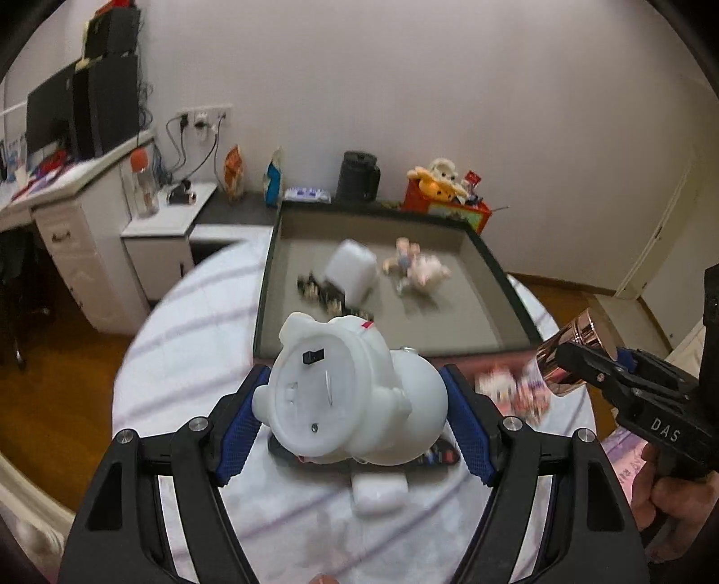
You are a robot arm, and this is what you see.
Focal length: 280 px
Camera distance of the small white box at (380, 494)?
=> 16.3 centimetres
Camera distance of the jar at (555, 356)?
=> 14.1 centimetres
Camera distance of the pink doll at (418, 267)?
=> 30.3 centimetres
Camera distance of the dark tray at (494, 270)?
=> 32.5 centimetres
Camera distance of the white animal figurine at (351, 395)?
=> 7.4 centimetres
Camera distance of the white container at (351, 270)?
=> 27.8 centimetres
